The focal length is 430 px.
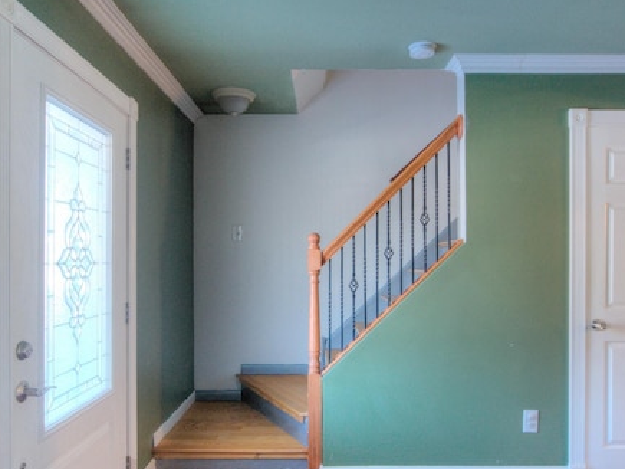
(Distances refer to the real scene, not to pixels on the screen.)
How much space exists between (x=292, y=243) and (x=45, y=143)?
215 cm

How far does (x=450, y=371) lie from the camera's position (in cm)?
249

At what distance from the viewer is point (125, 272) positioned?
87.0 inches

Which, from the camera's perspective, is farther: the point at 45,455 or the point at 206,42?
the point at 206,42

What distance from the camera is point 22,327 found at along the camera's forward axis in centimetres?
142

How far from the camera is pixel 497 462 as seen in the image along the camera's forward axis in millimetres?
2465

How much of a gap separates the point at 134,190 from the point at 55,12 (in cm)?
88

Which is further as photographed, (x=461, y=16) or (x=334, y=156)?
(x=334, y=156)

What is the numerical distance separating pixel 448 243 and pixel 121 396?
205 cm

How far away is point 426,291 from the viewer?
8.23ft

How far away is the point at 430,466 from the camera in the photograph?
2458mm

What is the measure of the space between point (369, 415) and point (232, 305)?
151cm

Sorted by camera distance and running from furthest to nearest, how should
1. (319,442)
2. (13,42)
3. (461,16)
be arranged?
1. (319,442)
2. (461,16)
3. (13,42)

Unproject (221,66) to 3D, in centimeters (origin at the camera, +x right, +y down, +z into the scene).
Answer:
(-54, -99, 263)

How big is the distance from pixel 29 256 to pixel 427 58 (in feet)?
7.17

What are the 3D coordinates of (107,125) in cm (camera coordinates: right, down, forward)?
(-95, -50, 203)

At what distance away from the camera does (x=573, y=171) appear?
2511mm

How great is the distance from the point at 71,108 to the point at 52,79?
0.13 meters

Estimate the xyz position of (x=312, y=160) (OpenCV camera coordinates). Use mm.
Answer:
(1, -594, 3548)

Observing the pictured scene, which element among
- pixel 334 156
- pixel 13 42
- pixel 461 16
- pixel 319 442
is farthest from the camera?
pixel 334 156

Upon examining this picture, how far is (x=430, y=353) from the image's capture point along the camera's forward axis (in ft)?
8.19

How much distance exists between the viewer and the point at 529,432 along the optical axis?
247cm

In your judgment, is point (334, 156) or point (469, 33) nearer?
point (469, 33)
